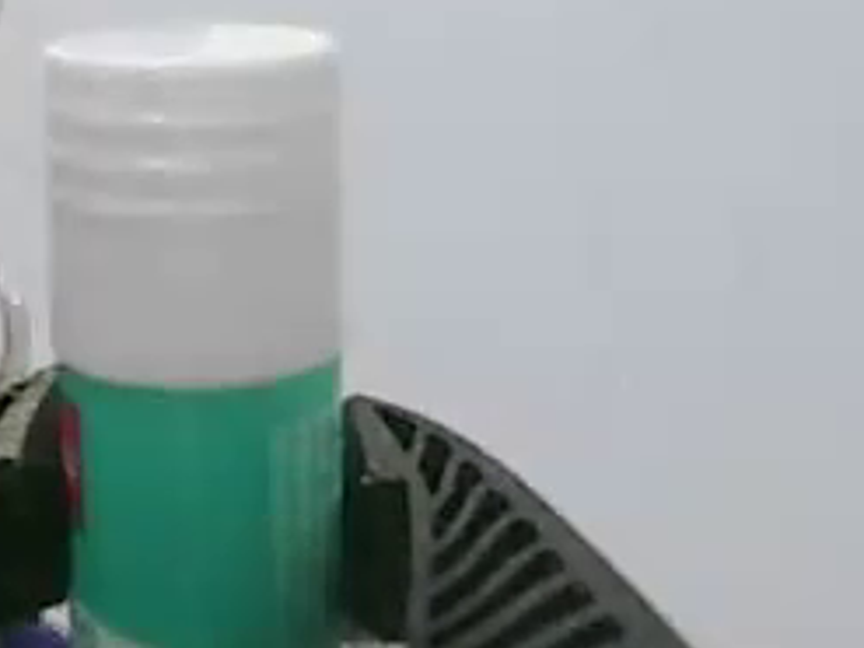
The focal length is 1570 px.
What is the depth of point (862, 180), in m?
0.45
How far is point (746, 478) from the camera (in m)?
0.47
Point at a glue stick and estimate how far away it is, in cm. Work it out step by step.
Location: (190, 299)
Edge pixels: (82, 496), (341, 492)
Size in the image = √((341 - 82)² + (496 - 492)²) = 259 px
True size ≈ 1.9 cm
Distance from the camera = focal length × true size / size in the image = 1570 × 1.9 / 259 = 11.5 cm
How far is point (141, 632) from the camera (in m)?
0.12
